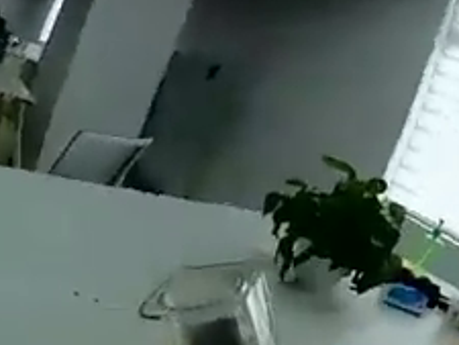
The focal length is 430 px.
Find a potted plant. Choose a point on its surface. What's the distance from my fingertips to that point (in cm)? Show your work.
Where the fingertips would meet: pixel (225, 336), depth ≈ 12.4 cm
Potted plant: pixel (343, 227), depth ≈ 99.6 cm
Ahead = object depth - fingertip depth = 99.6 - 12.4 = 87.2 cm
Right of the fingertips ≈ 26.4 cm
Down from the fingertips ≈ 8.7 cm
Total distance = √(ahead² + right² + down²) = √(87.2² + 26.4² + 8.7²) = 91.5 cm
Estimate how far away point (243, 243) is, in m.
1.273
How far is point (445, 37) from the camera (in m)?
2.453
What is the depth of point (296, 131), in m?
3.052
